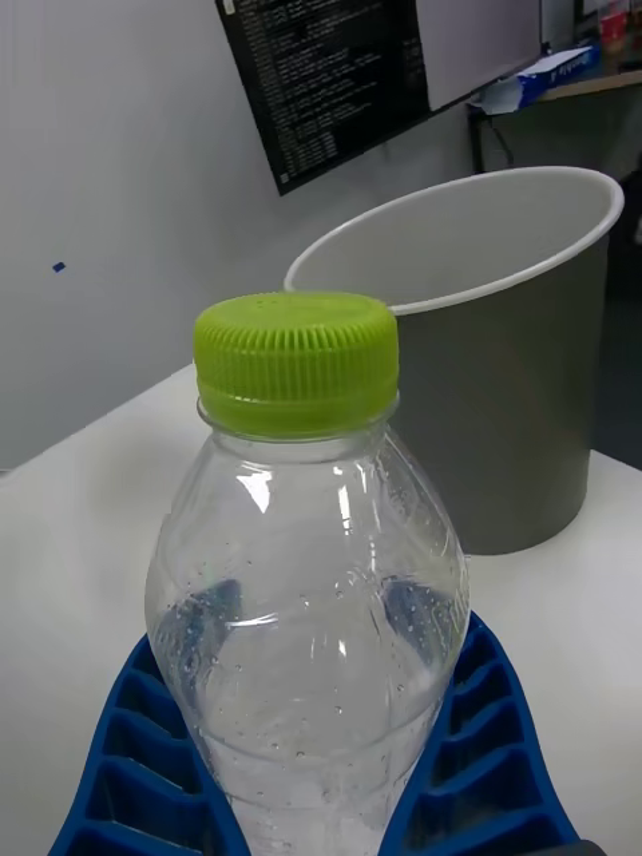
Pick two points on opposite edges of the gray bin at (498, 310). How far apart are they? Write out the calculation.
True size ~ 22.8 cm
Opposite edges: (421, 191), (590, 439)
Size in the image = sqrt((590 - 421)**2 + (439 - 191)**2) = 300 px
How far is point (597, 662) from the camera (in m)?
0.322
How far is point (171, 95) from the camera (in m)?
1.507
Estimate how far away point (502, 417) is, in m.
0.311
